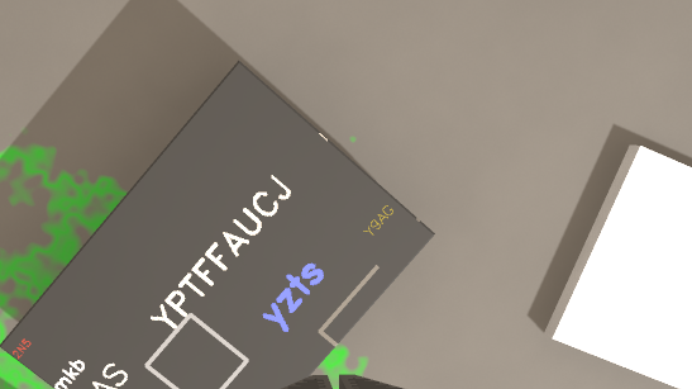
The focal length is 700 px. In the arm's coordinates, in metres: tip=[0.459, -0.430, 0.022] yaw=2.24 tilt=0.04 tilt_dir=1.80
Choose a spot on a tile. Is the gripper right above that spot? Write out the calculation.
Tile: at (644, 275)
Spot straight below the gripper: (306, 290)
Gap right in the picture ≈ 0.148 m
Gap up in the picture ≈ -0.002 m
Picture right, in the arm's axes = (cos(yaw), sin(yaw)) = (cos(2.24), sin(2.24)) = (-0.620, 0.784)
Picture up, in the arm's axes = (-sin(yaw), cos(yaw)) = (-0.784, -0.620)
Move = gap right * picture right + gap up * picture up = 0.148 * (-0.620, 0.784) + (-0.002) * (-0.784, -0.620) = (-0.090, 0.117) m
New position = tip + move = (0.459, -0.430) + (-0.090, 0.117) = (0.369, -0.313) m
Distance to move = sqrt((-0.090)^2 + 0.117^2) = 0.148 m
Lined up (within 0.02 m)? 0.148 >= 0.02, so no
